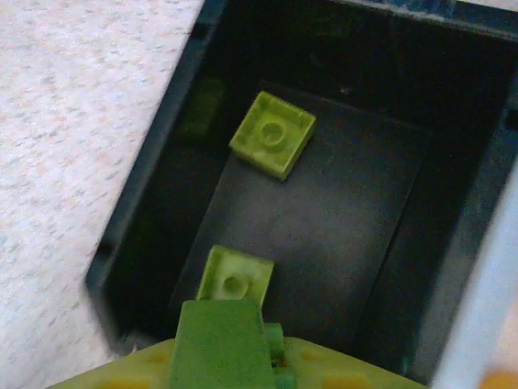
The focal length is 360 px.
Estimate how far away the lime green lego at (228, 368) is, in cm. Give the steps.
Real size ≈ 2.4 cm
Opposite edges: (169, 368), (290, 368)
Size in the image = 290 - 169 = 121 px
Distance = focal length * real size / size in the image = 360 * 2.4 / 121 = 7.1 cm
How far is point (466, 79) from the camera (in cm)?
13.9
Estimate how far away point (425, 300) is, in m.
0.113
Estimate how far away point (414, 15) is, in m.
0.125
